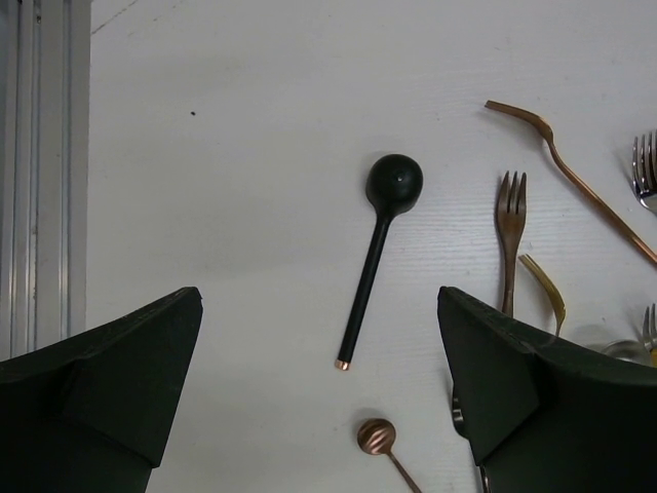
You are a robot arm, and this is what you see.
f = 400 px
- Compute the depth of point x=103, y=169 in camera coordinates. Measure in cm. Tell me briefly.
- Roughly 34.4 centimeters from the viewpoint.
- Along the viewing direction, how far away is point x=358, y=79, in cm? Tell me briefly.
- Maybe 34.9 centimeters.
- depth from camera for point x=195, y=92
Measure in cm. Tell me briefly.
- That's 35.2 centimeters.
- How much is the distance from point x=218, y=49 to point x=358, y=79, in cm? Tell me briefly.
- Approximately 12.9 centimeters.
- Range to point x=310, y=104, in cm? Tell me briefly.
- Around 34.7 centimeters.
- Can you estimate how far point x=310, y=104 is from point x=384, y=114, in cm? Tell me briefly.
- I get 6.4 centimeters.
- What distance is point x=218, y=49 from the camera at, in cm? Tell me briefly.
- Roughly 35.7 centimeters from the viewpoint.
- In this image, is point x=109, y=233 over 40 centimeters away from the camera? Return a boolean.
- False
